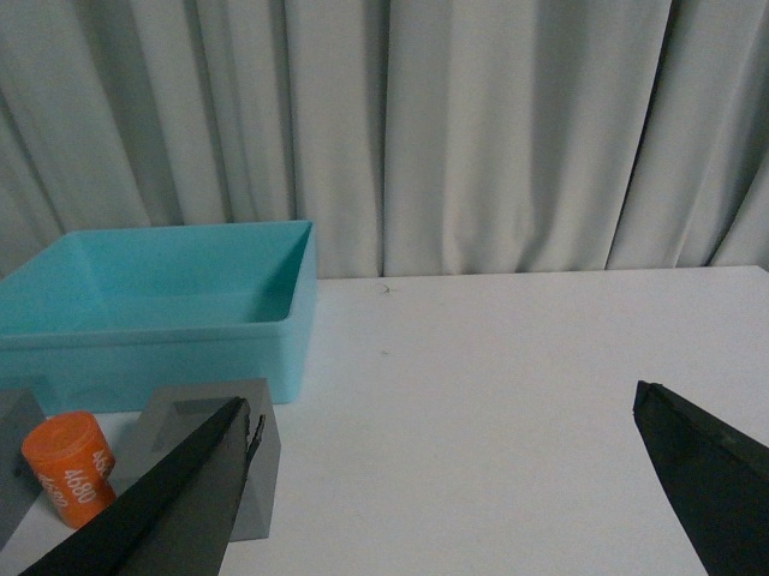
lateral gap from the jaws to the square-recess cube @ 260,487 (inches; use signs: + is left) = +4
lateral gap from the jaws to the orange cylinder @ 71,469 (inches; count left as positive) = +9
the orange cylinder @ 71,469 offset from fingertips along pointing direction (inches) = 6
the square-recess cube @ 260,487 forward distance from tips along the tool axis (inches) = 6
